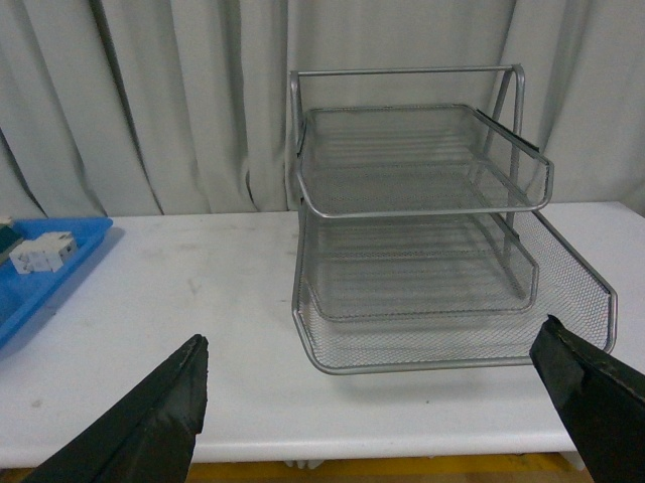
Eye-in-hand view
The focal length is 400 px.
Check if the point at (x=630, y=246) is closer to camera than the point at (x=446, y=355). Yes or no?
No.
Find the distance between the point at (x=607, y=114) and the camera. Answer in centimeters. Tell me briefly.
The point at (x=607, y=114) sits about 63.9 centimetres away.
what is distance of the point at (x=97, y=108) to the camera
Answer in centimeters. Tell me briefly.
About 63.5 centimetres from the camera.
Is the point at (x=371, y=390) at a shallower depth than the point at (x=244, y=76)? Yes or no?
Yes.
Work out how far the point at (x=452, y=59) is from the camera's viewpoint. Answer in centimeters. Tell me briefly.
65.1 centimetres or so.
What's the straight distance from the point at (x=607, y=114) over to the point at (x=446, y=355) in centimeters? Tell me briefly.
About 56.1 centimetres.
